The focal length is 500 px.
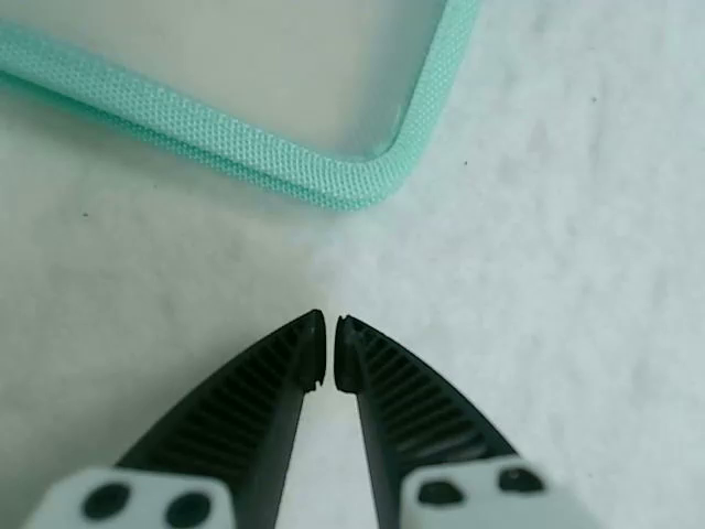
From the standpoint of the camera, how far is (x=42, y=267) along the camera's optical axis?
5.95 inches

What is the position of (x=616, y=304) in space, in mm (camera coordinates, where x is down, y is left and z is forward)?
(15, -97, 193)

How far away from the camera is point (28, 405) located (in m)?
0.148

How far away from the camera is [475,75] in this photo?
188 millimetres

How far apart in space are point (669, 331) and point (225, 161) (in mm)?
179

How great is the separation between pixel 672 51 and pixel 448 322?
150mm

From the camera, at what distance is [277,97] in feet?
0.541

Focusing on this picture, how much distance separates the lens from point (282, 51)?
0.548 feet

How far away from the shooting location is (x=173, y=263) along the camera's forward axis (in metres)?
0.158

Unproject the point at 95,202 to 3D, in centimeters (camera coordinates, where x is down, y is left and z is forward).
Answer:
(-2.0, 8.4, 15.6)

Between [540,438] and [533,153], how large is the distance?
0.106m

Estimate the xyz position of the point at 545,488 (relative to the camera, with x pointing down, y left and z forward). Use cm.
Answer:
(3.6, -2.9, 8.0)

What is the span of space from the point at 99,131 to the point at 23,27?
3.8 cm

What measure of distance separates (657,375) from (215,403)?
0.172 metres

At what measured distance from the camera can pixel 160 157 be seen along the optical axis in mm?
158

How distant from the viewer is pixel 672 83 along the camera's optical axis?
203 mm

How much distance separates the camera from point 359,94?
0.170m

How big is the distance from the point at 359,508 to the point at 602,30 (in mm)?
203
